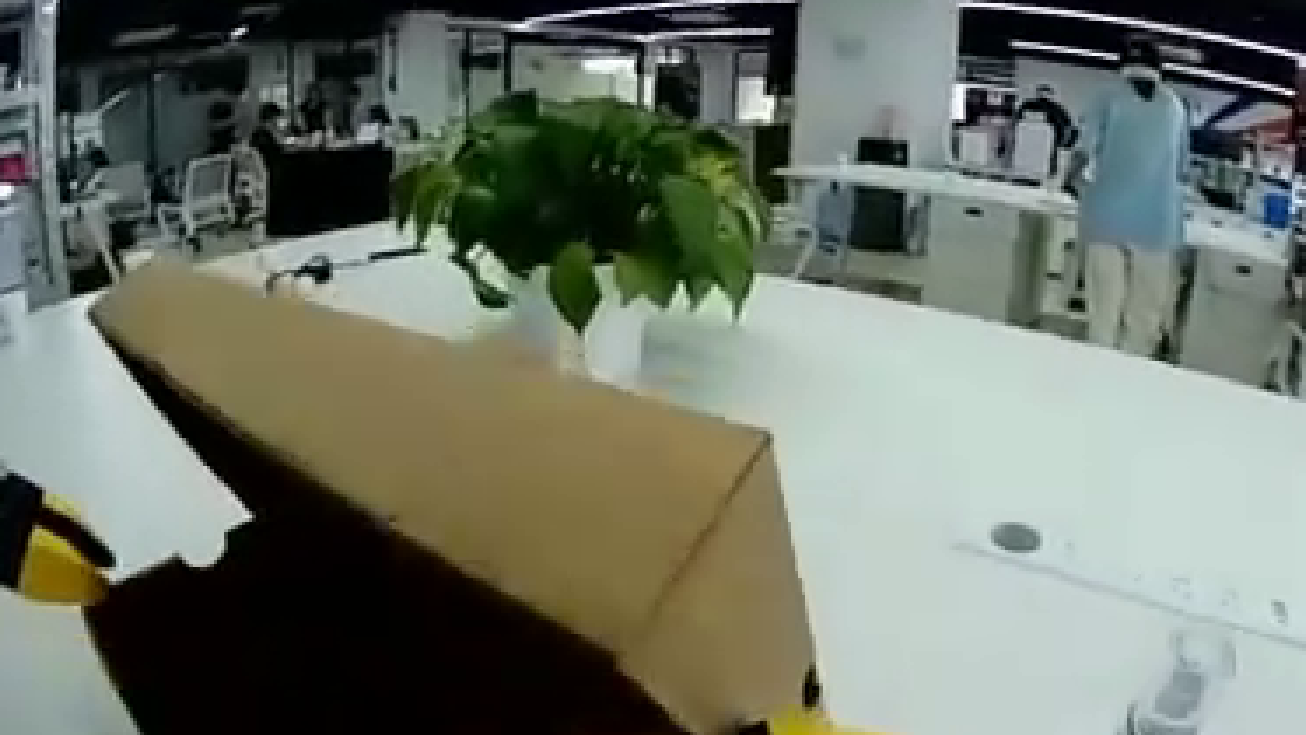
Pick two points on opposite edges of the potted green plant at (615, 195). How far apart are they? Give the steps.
Actual size ~ 25.3 cm
Edges: (505, 306), (688, 123)
Apparent size = sqrt((688 - 505)**2 + (306 - 123)**2) = 259 px
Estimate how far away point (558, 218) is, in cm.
62.1
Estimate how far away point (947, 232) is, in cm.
309.1
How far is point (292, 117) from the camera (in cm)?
524.8
